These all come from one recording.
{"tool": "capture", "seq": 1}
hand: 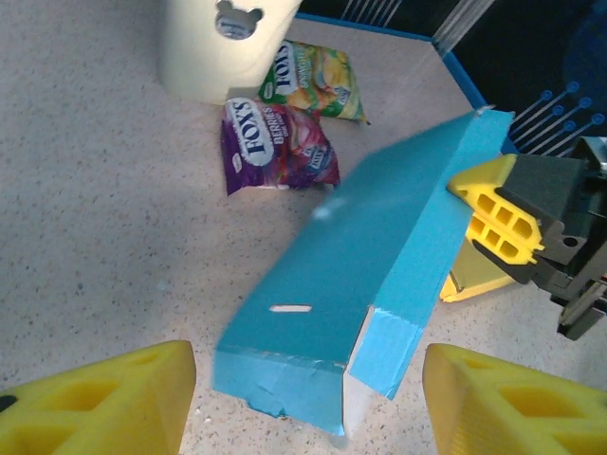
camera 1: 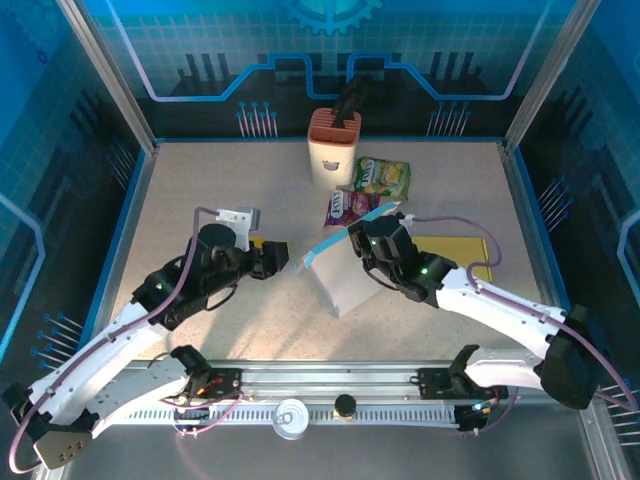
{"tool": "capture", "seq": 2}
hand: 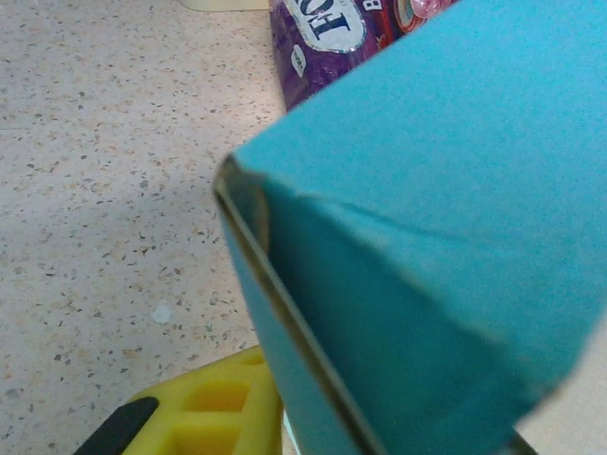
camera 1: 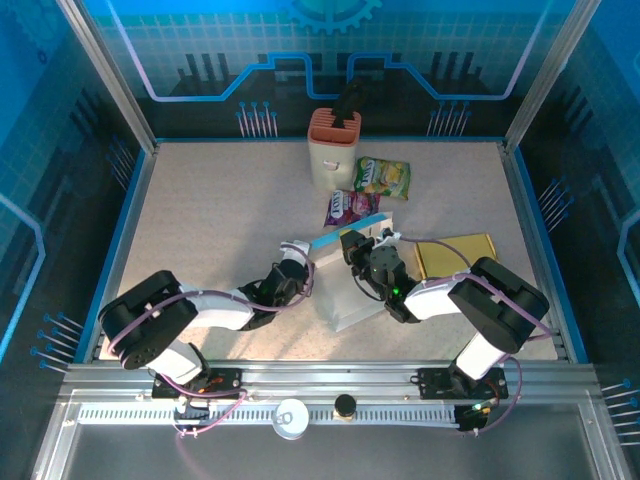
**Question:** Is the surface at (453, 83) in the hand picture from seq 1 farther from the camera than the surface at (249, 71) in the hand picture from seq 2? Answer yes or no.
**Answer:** Yes.

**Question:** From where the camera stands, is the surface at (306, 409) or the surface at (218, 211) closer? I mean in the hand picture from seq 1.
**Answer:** surface at (306, 409)

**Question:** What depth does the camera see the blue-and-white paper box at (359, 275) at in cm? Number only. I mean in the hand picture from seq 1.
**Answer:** 20.9

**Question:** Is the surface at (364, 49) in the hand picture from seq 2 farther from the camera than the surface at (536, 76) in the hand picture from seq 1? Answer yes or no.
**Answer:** No.

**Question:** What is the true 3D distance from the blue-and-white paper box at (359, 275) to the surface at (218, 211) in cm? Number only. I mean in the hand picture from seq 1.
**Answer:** 22.2

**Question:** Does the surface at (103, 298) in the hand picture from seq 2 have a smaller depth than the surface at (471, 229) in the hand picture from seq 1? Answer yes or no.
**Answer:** Yes.

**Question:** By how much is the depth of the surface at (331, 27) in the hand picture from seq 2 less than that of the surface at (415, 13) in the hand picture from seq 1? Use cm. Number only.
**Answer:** 56.1

